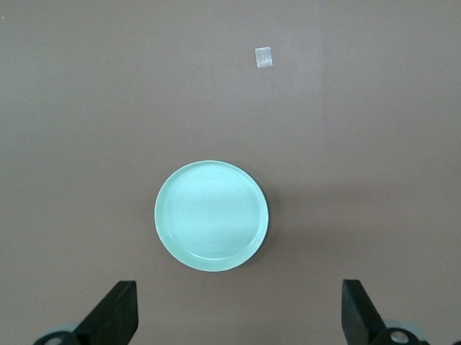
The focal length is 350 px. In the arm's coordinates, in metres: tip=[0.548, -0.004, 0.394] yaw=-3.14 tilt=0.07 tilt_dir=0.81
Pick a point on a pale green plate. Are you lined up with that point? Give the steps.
Pale green plate: pixel (213, 216)
Where the gripper would land: (268, 160)
Offset right in the image ≈ -0.091 m
Offset up in the image ≈ -0.091 m
Image right, in the arm's axes = (cos(yaw), sin(yaw)) = (cos(-3.14), sin(-3.14)) = (-1.000, -0.002)
Image up, in the arm's axes = (-sin(yaw), cos(yaw)) = (0.002, -1.000)
Move = offset right × image right + offset up × image up = -0.091 × (-1.000, -0.002) + (-0.091) × (0.002, -1.000) = (0.091, 0.091) m
New position = tip + move = (0.548, -0.004) + (0.091, 0.091) = (0.639, 0.087) m
Length of the move = √(0.091² + 0.091²) = 0.129 m
Lined up (within 0.02 m)? 0.129 ≥ 0.02, so no
